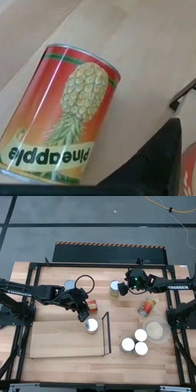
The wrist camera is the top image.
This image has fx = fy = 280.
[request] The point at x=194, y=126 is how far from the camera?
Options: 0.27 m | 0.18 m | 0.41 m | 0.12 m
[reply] 0.27 m
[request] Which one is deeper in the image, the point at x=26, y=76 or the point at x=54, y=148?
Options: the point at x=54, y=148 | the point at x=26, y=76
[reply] the point at x=26, y=76
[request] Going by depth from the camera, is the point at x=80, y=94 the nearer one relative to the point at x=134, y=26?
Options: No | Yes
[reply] Yes
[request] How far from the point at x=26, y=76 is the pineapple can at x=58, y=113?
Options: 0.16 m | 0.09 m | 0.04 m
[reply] 0.09 m
